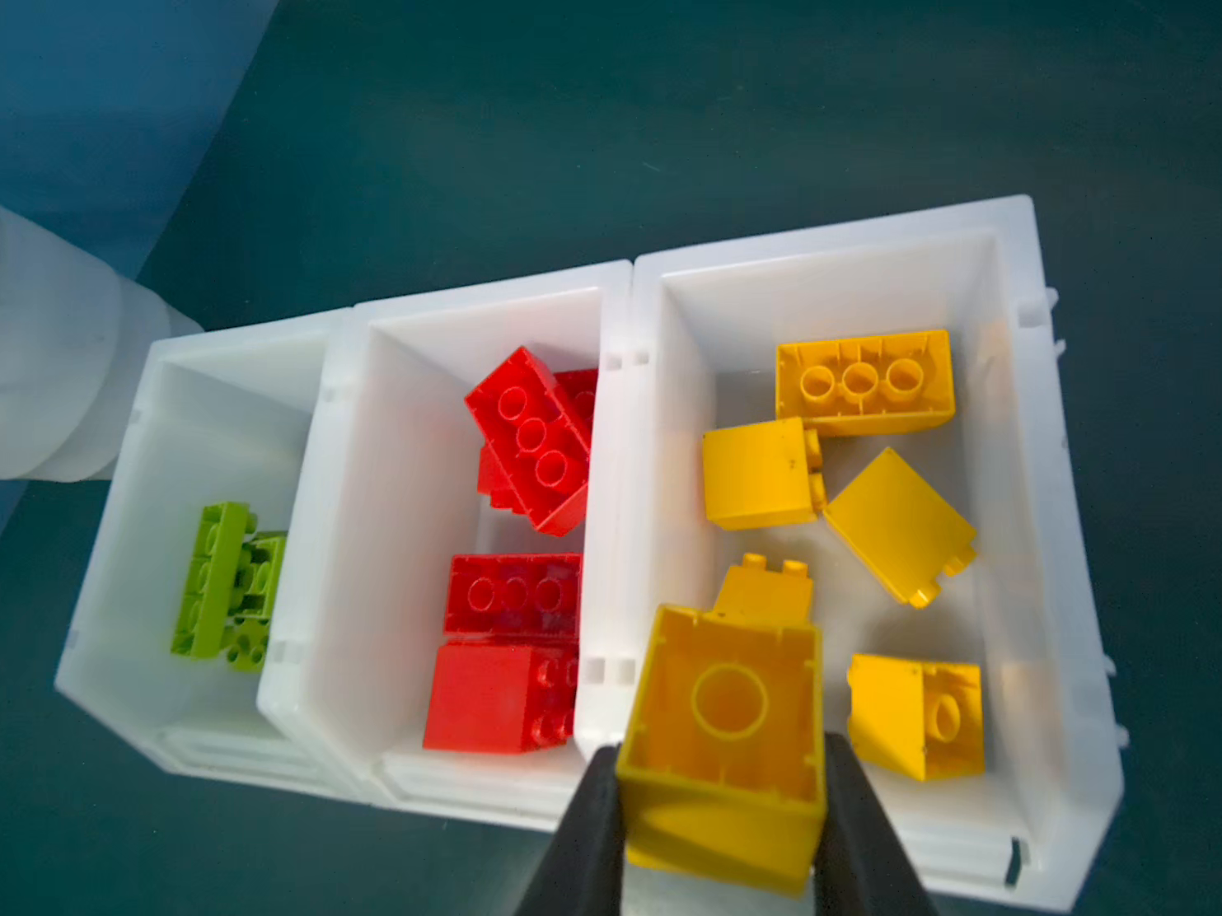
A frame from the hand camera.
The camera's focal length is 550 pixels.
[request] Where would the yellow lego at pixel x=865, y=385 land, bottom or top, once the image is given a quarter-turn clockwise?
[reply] Bottom
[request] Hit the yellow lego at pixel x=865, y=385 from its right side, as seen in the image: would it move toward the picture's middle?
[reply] Yes
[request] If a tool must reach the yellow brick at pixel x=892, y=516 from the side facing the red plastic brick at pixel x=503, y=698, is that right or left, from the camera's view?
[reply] Left
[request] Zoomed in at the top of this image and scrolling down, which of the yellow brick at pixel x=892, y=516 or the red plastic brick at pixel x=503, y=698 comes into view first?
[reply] The yellow brick
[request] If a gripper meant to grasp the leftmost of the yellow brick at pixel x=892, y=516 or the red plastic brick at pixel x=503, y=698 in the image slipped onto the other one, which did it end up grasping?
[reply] The yellow brick
